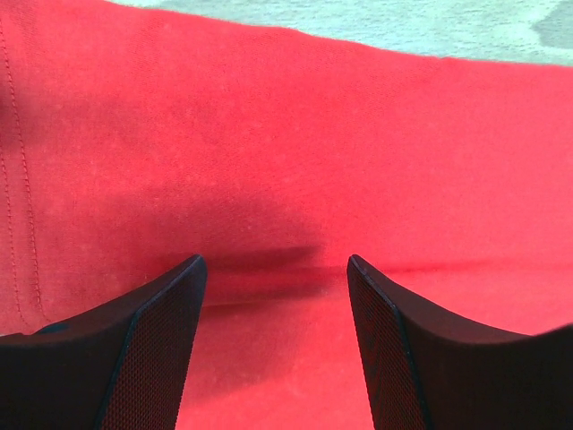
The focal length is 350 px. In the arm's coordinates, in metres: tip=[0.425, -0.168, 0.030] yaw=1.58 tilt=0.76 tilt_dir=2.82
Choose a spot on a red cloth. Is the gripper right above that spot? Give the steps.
Red cloth: at (295, 161)
Going straight down, the gripper lands at: (263, 252)
Gap right in the image ≈ 0.016 m
Gap up in the image ≈ 0.042 m
Image right, in the arm's axes = (cos(yaw), sin(yaw)) = (cos(1.58), sin(1.58)) = (-0.009, 1.000)
Image up, in the arm's axes = (-sin(yaw), cos(yaw)) = (-1.000, -0.009)
Move = gap right × image right + gap up × image up = 0.016 × (-0.009, 1.000) + 0.042 × (-1.000, -0.009) = (-0.042, 0.016) m
Target = tip + move = (0.425, -0.168) + (-0.042, 0.016) = (0.383, -0.152) m
Length of the move = √((-0.042)² + 0.016²) = 0.045 m
Lined up (within 0.02 m)? 0.045 ≥ 0.02, so no
